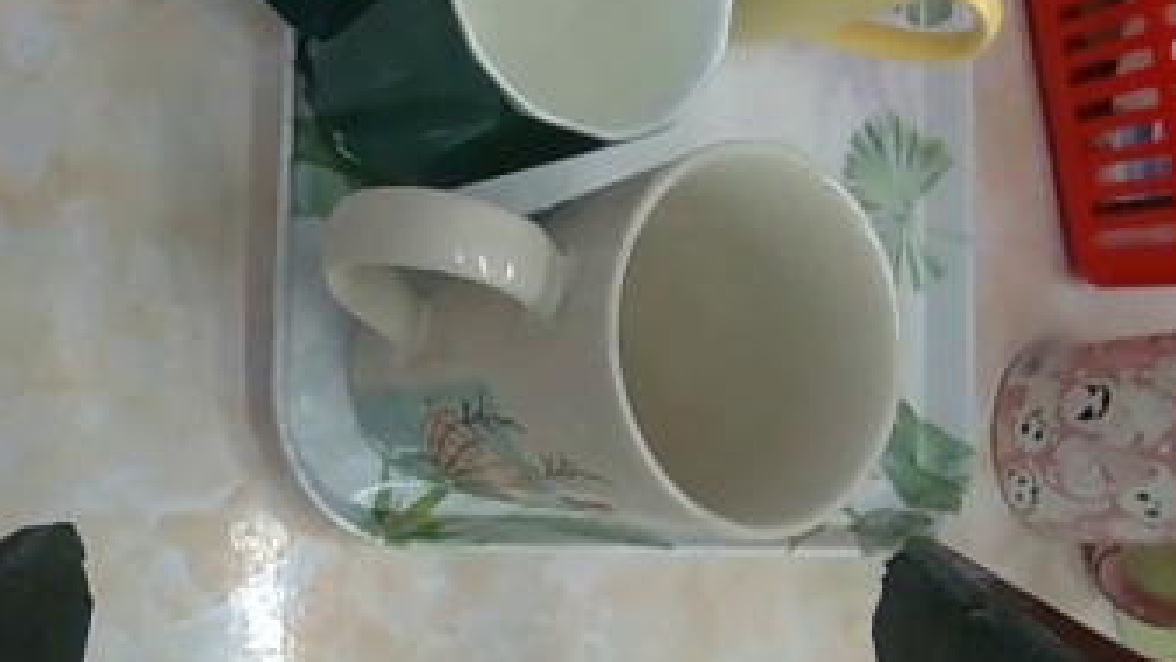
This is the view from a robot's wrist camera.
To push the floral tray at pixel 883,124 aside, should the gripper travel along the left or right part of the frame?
right
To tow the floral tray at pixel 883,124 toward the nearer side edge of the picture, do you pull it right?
yes
